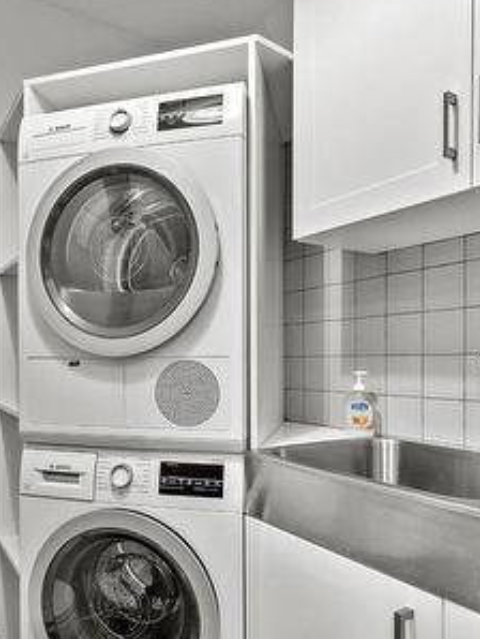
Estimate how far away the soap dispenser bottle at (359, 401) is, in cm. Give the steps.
Endpoints: (361, 369), (361, 432)
True size: about 20.6 cm
Size in pixels = 432 - 369 = 63 px
Focal length: about 550 px
Depth = focal length * true size / size in pixels = 550 * 20.6 / 63 = 179.8 cm
